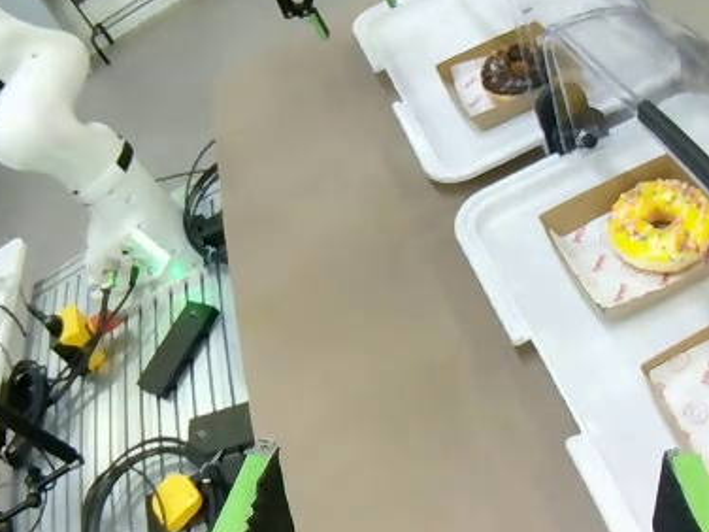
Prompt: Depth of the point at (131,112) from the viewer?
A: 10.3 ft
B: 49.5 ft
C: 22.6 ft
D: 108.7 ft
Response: A

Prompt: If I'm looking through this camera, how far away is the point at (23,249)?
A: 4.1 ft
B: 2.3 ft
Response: A

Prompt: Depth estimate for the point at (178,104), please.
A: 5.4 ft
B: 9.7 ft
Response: B

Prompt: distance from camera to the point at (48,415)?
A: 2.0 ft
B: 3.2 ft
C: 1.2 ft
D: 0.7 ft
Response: B

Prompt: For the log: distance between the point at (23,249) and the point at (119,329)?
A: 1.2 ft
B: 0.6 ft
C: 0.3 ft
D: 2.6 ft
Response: A

